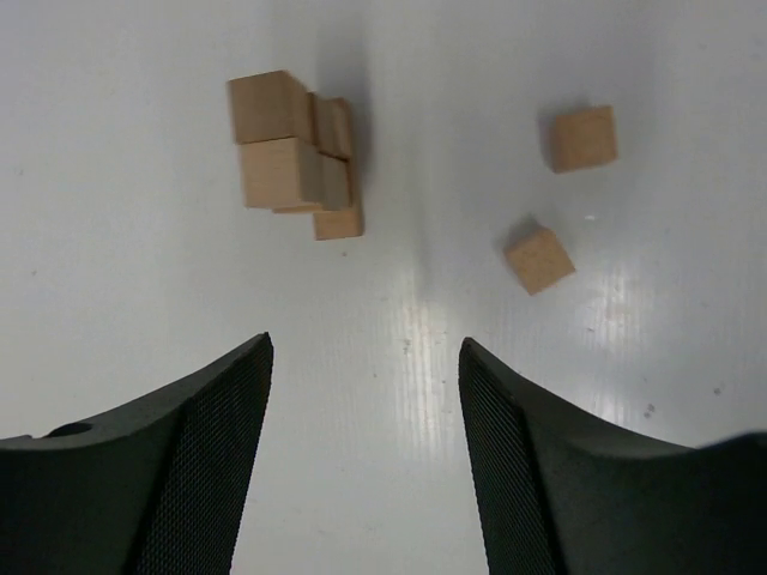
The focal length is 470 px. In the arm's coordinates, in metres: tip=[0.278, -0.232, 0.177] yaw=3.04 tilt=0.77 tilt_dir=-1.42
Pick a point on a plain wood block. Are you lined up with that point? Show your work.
Plain wood block: at (348, 222)
Where the gripper would land if lowered straight down: (435, 283)
Error right in the picture ≈ -0.057 m
Error up in the picture ≈ 0.040 m
Picture right, in the arm's axes = (cos(yaw), sin(yaw)) = (cos(3.04), sin(3.04)) = (-0.995, 0.101)
Picture up, in the arm's axes = (-sin(yaw), cos(yaw)) = (-0.101, -0.995)
Move = error right · picture right + error up · picture up = -0.057 · (-0.995, 0.101) + 0.040 · (-0.101, -0.995) = (0.053, -0.046) m
Goal = tip + move = (0.278, -0.232) + (0.053, -0.046) = (0.331, -0.278) m
Distance to move = √(0.053² + (-0.046)²) = 0.070 m
Lined up (within 0.02 m)? 0.070 ≥ 0.02, so no
